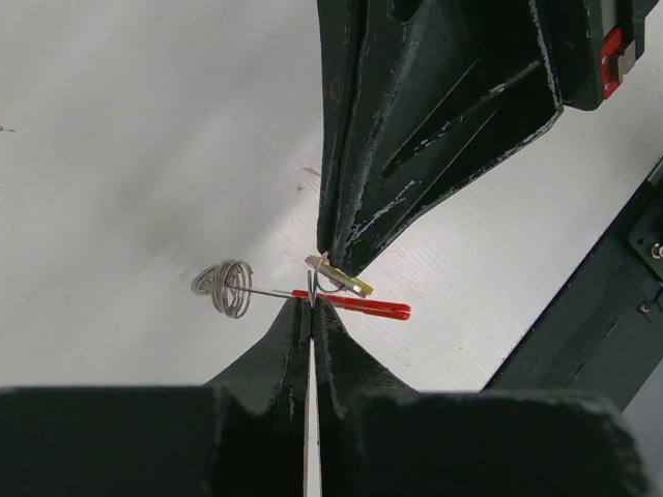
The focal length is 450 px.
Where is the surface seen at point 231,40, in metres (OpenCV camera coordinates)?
(-0.074, -0.154, 0.331)

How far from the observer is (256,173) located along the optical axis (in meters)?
0.339

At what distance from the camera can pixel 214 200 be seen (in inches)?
13.13

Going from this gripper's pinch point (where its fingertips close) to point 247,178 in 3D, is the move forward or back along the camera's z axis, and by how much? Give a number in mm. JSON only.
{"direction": "forward", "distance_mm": 189}

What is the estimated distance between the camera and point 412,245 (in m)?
0.372

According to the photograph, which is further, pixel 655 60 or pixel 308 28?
pixel 655 60

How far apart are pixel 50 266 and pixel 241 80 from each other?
0.192 m

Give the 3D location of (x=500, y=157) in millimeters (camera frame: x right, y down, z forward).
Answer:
(51, -27, 137)

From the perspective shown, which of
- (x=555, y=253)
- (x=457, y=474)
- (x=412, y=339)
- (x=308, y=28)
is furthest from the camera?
(x=555, y=253)

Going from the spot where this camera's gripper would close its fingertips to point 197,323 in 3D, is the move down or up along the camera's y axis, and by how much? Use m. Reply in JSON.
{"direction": "down", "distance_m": 0.037}

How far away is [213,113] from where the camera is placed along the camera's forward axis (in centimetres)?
33.0

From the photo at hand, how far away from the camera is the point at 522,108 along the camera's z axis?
13.3cm

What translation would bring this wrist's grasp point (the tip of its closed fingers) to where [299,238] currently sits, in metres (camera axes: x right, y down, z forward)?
(-0.019, -0.027, 0.201)

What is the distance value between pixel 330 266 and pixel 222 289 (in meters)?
0.207

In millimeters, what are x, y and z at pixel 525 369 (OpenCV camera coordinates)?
(172, 107, 403)

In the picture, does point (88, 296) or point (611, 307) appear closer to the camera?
point (88, 296)

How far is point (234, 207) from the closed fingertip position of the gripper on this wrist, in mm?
206

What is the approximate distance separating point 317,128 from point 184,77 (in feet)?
0.342

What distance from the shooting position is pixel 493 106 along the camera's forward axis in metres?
0.134

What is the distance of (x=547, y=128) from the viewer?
0.135 metres

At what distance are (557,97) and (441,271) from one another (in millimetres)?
260

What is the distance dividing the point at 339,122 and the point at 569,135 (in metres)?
0.353

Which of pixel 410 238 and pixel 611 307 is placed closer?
pixel 410 238

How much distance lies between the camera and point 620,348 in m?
0.425

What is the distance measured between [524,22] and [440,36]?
0.020 metres

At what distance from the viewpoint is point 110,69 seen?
1.025ft

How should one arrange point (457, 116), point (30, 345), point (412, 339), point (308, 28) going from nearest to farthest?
point (457, 116)
point (30, 345)
point (308, 28)
point (412, 339)
